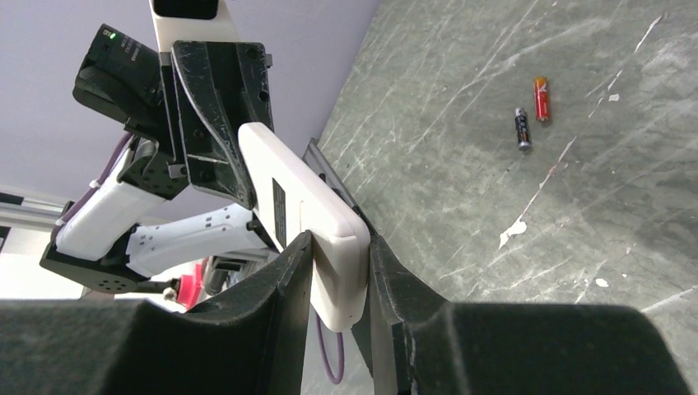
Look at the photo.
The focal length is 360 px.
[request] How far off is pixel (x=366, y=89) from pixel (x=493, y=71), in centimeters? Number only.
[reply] 28.5
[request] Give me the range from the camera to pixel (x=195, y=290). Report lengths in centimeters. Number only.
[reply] 140.0
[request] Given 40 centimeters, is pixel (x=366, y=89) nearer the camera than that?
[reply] No
